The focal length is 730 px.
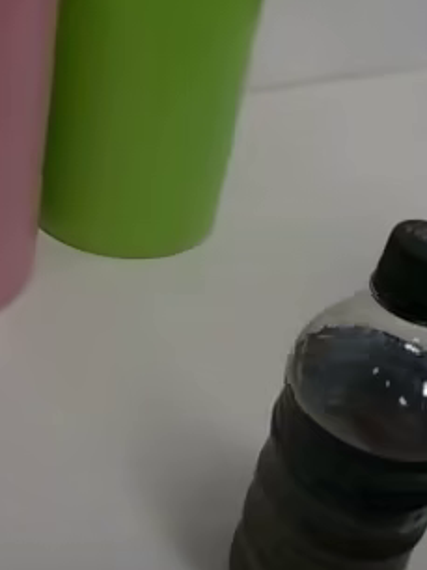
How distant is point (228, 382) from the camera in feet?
1.437

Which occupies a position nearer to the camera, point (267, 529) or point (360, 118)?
point (267, 529)

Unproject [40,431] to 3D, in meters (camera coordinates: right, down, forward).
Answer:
(-0.088, 0.073, 0.385)

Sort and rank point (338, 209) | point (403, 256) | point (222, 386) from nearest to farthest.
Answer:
point (403, 256)
point (222, 386)
point (338, 209)

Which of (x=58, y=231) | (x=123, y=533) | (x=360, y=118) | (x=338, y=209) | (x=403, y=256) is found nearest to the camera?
(x=403, y=256)

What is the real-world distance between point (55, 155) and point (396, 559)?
0.327 metres

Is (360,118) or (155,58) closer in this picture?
(155,58)

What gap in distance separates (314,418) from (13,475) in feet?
0.560

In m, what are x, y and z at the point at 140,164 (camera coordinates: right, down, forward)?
(-0.048, -0.080, 0.480)

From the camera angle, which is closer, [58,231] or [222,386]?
[222,386]

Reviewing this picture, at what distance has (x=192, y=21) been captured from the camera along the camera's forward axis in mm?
426

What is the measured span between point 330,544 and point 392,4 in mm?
791

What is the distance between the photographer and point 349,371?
24.9 centimetres

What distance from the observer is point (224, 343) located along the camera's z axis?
46.6cm

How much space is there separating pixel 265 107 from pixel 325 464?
61.0cm

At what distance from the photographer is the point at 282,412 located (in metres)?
0.278

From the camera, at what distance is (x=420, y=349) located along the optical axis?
24.4 cm

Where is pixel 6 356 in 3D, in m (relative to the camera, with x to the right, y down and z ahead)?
(-0.118, 0.040, 0.426)

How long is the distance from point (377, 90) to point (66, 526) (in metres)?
0.724

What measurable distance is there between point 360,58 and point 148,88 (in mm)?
559

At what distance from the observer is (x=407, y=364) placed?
0.244m

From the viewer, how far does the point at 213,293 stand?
0.510 meters

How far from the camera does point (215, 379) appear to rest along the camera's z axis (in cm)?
43.9
